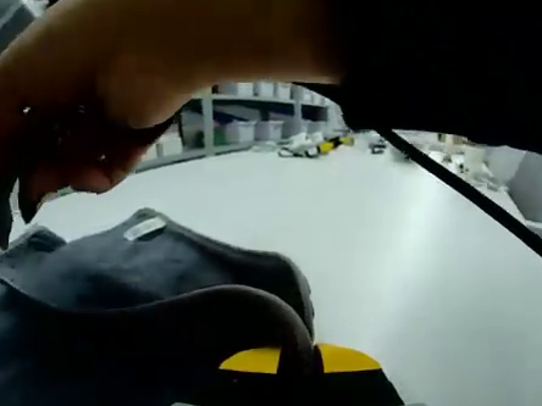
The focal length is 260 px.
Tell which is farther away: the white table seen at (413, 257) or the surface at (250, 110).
the surface at (250, 110)
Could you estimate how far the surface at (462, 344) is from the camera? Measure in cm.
10.7 centimeters
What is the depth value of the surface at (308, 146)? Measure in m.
0.966 meters
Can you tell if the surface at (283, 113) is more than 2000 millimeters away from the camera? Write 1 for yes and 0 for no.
1
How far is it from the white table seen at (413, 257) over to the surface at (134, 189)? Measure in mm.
664 millimeters
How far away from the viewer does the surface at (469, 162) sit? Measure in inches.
21.3 inches
